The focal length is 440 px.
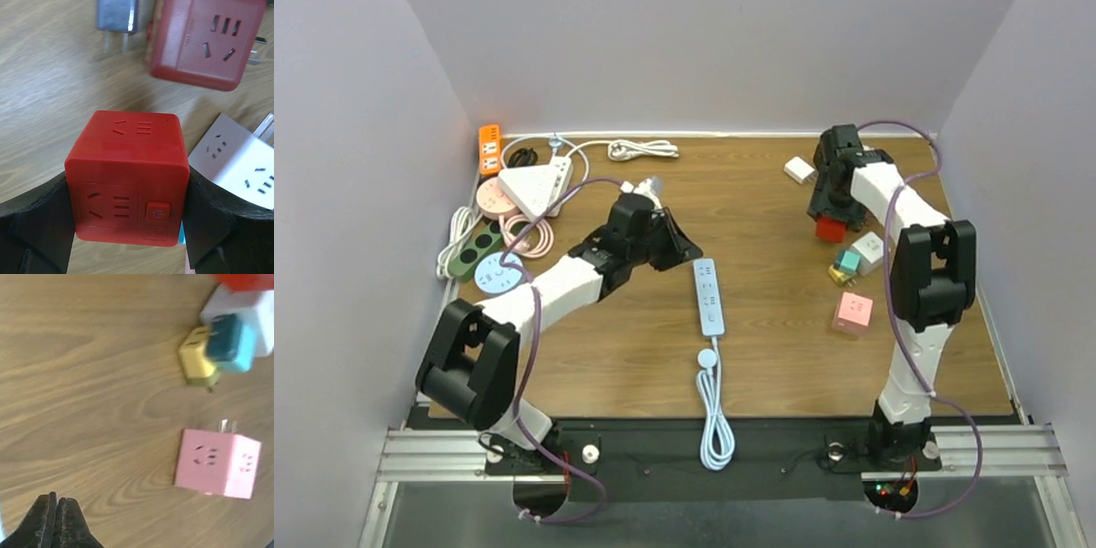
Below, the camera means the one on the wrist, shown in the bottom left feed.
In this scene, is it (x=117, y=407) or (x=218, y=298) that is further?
(x=218, y=298)

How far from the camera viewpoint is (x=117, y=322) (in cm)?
35.7

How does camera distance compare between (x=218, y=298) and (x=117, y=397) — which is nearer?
(x=117, y=397)

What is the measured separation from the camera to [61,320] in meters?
0.309

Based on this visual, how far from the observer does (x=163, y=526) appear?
43.6cm

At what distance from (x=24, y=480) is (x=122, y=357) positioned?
0.135 metres

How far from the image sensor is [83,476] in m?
0.337

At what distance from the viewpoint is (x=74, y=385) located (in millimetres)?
323

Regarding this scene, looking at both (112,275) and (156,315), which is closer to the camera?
(112,275)

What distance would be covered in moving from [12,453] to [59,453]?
0.140 feet

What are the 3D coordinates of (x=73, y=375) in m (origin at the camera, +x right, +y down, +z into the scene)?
(-0.047, -0.026, 0.321)

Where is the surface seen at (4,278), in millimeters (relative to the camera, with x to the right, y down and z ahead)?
(-82, -82, 268)

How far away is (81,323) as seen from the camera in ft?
1.064

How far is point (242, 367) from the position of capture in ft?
1.395

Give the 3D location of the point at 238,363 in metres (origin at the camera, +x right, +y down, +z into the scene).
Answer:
(0.091, -0.042, 0.418)

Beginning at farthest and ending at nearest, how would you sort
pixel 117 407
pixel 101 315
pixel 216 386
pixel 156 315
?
pixel 216 386, pixel 156 315, pixel 117 407, pixel 101 315

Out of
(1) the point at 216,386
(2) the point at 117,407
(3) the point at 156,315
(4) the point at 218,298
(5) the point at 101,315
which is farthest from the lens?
(1) the point at 216,386

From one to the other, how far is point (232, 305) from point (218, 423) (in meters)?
0.136

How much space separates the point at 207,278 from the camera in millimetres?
467

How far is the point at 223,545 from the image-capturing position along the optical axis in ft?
1.820

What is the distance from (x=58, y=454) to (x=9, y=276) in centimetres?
12.4

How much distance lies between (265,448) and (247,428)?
7.4cm

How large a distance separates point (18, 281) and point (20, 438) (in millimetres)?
101
